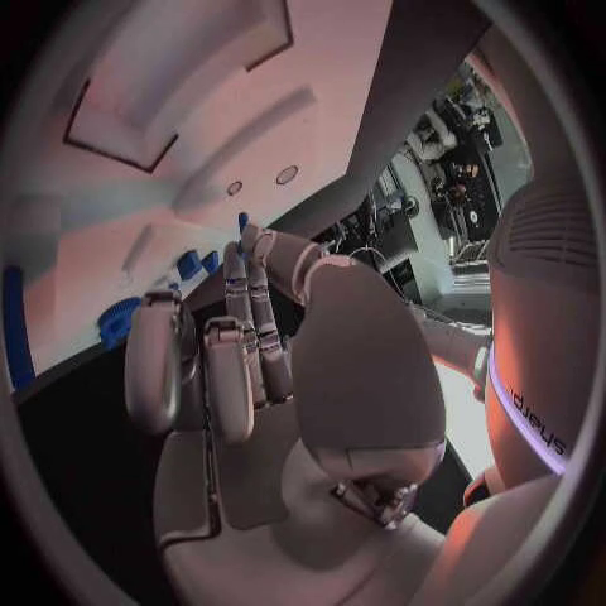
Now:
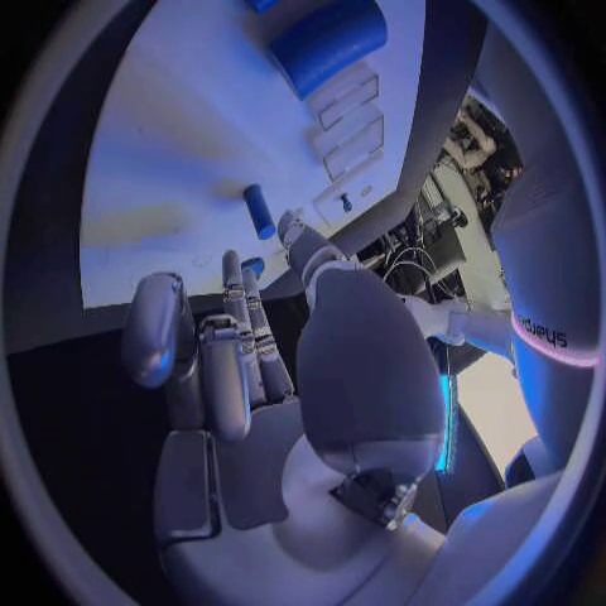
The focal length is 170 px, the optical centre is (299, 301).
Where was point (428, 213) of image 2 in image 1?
[381, 202]
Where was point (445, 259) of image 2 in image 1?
[397, 247]
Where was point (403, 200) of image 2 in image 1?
[358, 189]
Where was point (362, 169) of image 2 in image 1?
[270, 133]
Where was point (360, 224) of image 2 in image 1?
[294, 220]
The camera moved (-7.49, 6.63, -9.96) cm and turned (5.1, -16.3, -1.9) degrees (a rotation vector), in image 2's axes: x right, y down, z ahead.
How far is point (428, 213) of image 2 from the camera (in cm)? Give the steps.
In image 1: (381, 202)
Lens distortion: too large to triangulate
Estimated depth: about 119.7 cm
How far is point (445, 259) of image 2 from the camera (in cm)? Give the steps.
In image 1: (397, 247)
Lens distortion: too large to triangulate
Estimated depth: about 115.8 cm
